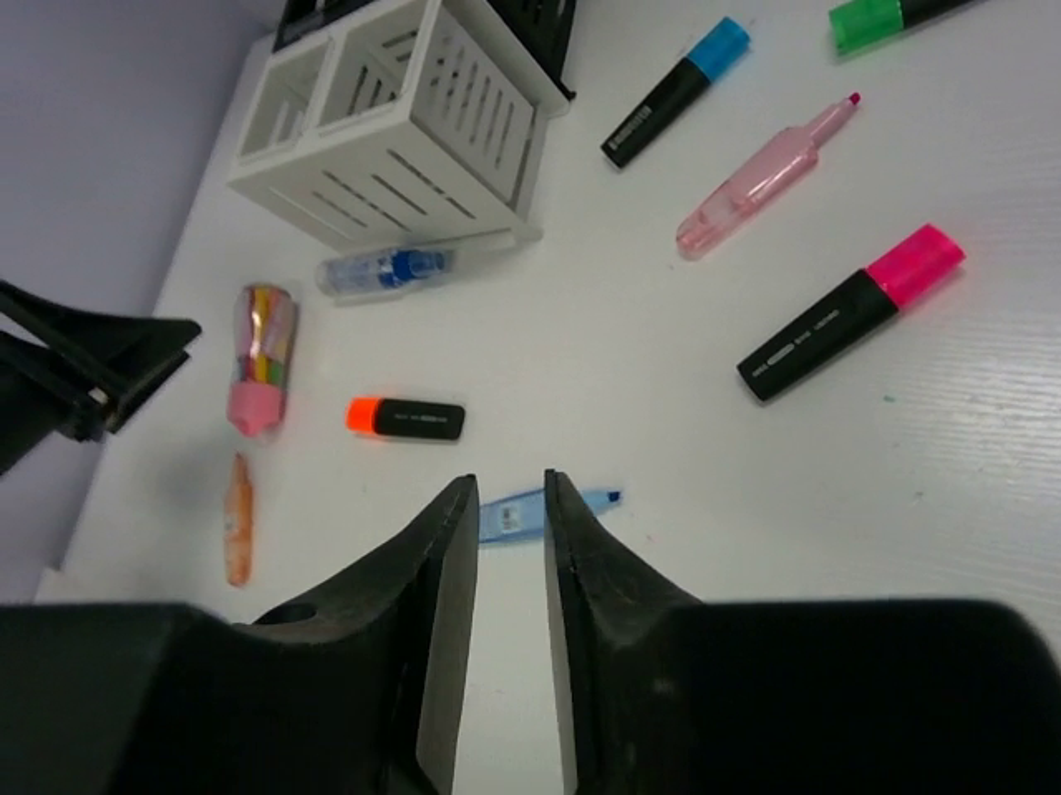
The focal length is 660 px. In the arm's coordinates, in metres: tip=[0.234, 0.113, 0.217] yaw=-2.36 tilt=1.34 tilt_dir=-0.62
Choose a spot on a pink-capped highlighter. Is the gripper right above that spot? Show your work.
Pink-capped highlighter: at (879, 290)
Going straight down, the gripper lands at: (777, 585)
Offset right in the picture: about 0.070 m
Offset up in the picture: about 0.119 m
Picture right, in the arm's axes = (cos(yaw), sin(yaw)) = (cos(-2.36), sin(-2.36)) = (-0.710, -0.704)
Picture up, in the arm's axes = (-sin(yaw), cos(yaw)) = (0.704, -0.710)
Move = offset right * picture right + offset up * picture up = 0.070 * (-0.710, -0.704) + 0.119 * (0.704, -0.710) = (0.034, -0.134) m
New position = tip + move = (0.234, 0.113) + (0.034, -0.134) = (0.268, -0.021) m
Distance to move = sqrt(0.034^2 + (-0.134)^2) = 0.138 m
Lined up (within 0.02 m)? 0.138 >= 0.02, so no
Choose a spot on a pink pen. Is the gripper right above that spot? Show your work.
Pink pen: at (786, 158)
Going straight down, the gripper lands at: (777, 585)
Offset right in the picture: about 0.044 m
Offset up in the picture: about 0.211 m
Picture right, in the arm's axes = (cos(yaw), sin(yaw)) = (cos(-2.36), sin(-2.36)) = (-0.710, -0.704)
Picture up, in the arm's axes = (-sin(yaw), cos(yaw)) = (0.704, -0.710)
Move = offset right * picture right + offset up * picture up = 0.044 * (-0.710, -0.704) + 0.211 * (0.704, -0.710) = (0.117, -0.181) m
New position = tip + move = (0.234, 0.113) + (0.117, -0.181) = (0.351, -0.068) m
Distance to move = sqrt(0.117^2 + (-0.181)^2) = 0.216 m
Lined up (within 0.02 m)? 0.216 >= 0.02, so no
